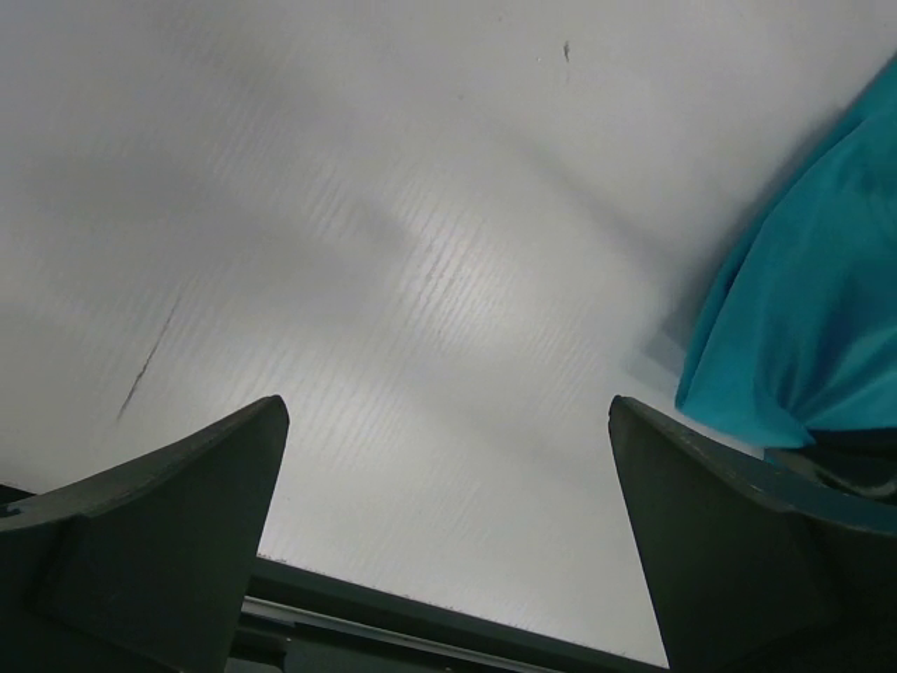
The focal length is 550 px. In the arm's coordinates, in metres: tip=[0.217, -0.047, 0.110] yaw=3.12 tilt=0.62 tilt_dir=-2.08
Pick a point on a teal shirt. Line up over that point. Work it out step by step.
Teal shirt: pixel (813, 337)
Going straight down, the gripper lands at: (366, 313)
Offset right in the image ≈ 0.252 m
Offset up in the image ≈ -0.033 m
Image right, in the arm's axes = (cos(yaw), sin(yaw)) = (cos(3.12), sin(3.12)) = (-1.000, 0.022)
Image up, in the arm's axes = (-sin(yaw), cos(yaw)) = (-0.022, -1.000)
Move = offset right · image right + offset up · image up = 0.252 · (-1.000, 0.022) + (-0.033) · (-0.022, -1.000) = (-0.251, 0.039) m
Target = tip + move = (0.217, -0.047) + (-0.251, 0.039) = (-0.034, -0.008) m
Distance to move = √((-0.251)² + 0.039²) = 0.254 m
Lined up before the move (within 0.02 m)? 0.254 ≥ 0.02, so no
